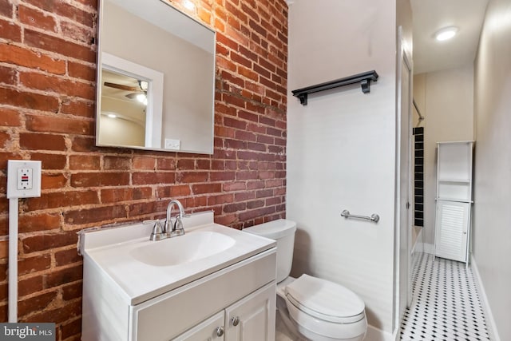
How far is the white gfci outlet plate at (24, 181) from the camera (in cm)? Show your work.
Endpoints: (23, 160), (23, 198)
True size ≈ 13.0 cm
Apparent size = 198 - 160 = 38 px
Focal length ≈ 240 px
Distance = focal length × true size / apparent size = 240 × 13.0 / 38 = 82.1 cm
